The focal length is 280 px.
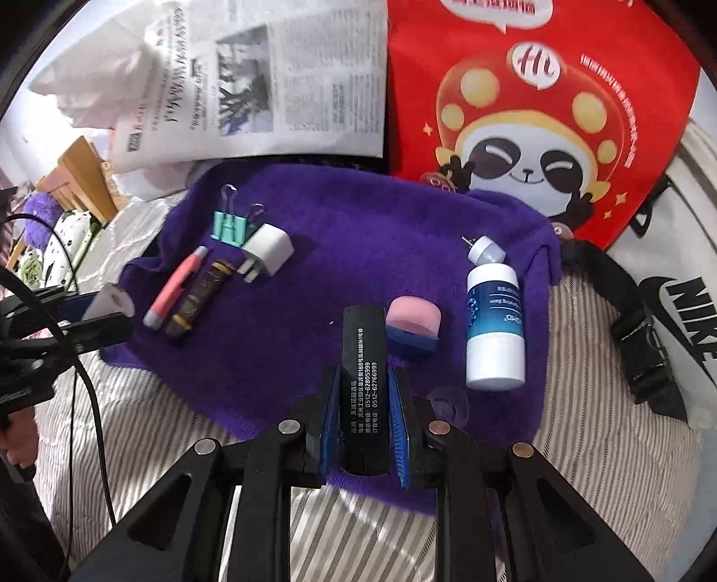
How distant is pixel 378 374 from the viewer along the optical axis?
0.378ft

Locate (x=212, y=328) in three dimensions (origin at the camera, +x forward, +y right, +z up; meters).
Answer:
(0.189, -0.117, -0.019)

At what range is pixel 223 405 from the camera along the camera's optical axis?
159 mm

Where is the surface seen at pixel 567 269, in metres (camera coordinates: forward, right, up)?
(0.203, 0.187, 0.032)

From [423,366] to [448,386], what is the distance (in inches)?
0.79

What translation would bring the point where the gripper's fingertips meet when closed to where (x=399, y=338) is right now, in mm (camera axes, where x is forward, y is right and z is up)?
(34, 20, 16)

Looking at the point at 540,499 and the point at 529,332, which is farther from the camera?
the point at 529,332

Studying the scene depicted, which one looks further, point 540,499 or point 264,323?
point 264,323

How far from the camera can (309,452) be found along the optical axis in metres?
0.071

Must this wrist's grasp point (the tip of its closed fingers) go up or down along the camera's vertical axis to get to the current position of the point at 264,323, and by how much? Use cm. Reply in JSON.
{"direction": "up", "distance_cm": 2.3}

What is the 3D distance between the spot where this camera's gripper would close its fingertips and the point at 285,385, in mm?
66

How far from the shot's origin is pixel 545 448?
137mm

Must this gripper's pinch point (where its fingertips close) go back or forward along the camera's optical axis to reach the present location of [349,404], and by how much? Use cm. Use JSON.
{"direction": "back", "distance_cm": 2.0}

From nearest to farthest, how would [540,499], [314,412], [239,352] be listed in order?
[540,499], [314,412], [239,352]

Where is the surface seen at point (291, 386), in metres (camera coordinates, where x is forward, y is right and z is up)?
(0.167, -0.046, -0.052)

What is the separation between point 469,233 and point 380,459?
0.573 feet

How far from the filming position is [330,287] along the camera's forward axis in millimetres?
199

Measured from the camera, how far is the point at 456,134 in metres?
0.168

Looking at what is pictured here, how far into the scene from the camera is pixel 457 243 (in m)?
0.208

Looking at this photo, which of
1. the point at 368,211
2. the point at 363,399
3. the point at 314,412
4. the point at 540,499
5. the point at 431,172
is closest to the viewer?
the point at 540,499

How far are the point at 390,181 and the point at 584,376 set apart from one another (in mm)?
221

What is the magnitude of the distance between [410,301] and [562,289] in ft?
0.473

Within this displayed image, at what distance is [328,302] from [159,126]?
0.782ft

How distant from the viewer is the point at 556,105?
0.370 ft

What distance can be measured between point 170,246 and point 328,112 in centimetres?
18.2

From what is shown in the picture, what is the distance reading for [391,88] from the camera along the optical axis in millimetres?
154

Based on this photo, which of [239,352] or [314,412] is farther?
[239,352]
